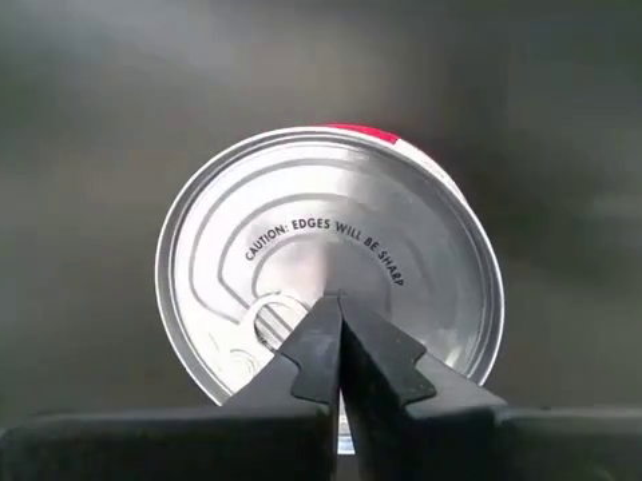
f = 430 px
The distance between the lens and the red-sided tin seen at (327, 273) is 113 mm.
Measured in 3D, the distance from the red-sided tin seen at (327, 273) to pixel (598, 362) is 81 mm.
The z-distance from the camera to pixel (297, 96) is 117 mm.
By my estimate, pixel (498, 183) is 114 mm from the camera.
The camera is separated from pixel (598, 362) by 123 mm.
The camera sees pixel (78, 325) at a depth of 156 mm.
Seen from the camera, pixel (126, 94) lies at a depth of 125 mm.
